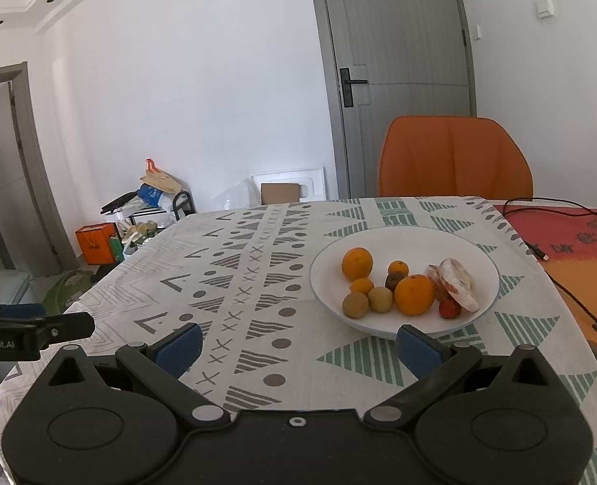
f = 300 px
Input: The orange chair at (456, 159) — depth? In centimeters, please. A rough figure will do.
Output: Roughly 79 centimeters.
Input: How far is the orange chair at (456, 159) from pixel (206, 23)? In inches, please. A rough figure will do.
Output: approx 66 inches
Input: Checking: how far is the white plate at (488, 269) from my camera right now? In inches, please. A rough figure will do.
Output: I'd estimate 11 inches.
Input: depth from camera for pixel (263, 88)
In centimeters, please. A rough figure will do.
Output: Estimated at 164 centimeters.
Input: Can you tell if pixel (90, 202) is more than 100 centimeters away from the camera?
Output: Yes
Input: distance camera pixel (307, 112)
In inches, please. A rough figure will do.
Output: The camera is 66 inches from pixel (307, 112).
